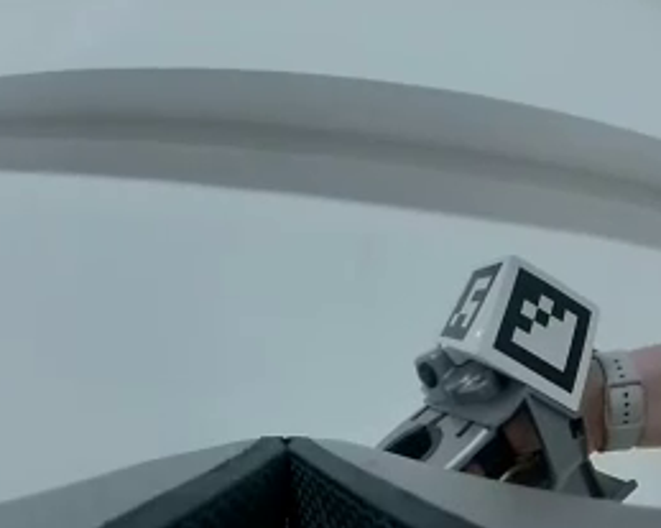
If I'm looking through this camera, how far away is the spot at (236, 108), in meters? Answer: 0.741
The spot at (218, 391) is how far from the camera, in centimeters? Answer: 61.3
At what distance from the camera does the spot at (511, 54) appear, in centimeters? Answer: 68.7
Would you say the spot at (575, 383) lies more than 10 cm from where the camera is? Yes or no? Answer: Yes.
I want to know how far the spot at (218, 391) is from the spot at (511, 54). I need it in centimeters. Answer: 84.3
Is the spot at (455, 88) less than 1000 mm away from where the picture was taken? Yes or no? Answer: Yes.
